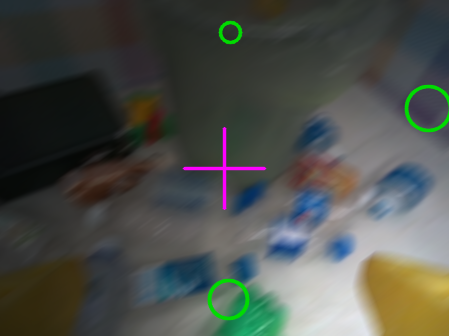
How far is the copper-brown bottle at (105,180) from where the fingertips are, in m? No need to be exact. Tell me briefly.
That's about 0.35 m.
